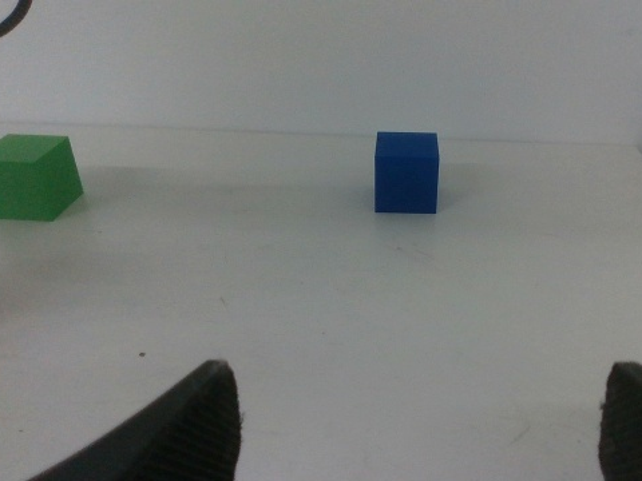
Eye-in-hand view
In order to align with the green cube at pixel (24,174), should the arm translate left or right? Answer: For the green cube at pixel (24,174), it's left.
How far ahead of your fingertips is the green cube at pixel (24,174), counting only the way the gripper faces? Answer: That'd be 34.1 cm.
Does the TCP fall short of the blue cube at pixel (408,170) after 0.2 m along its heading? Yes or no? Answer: yes
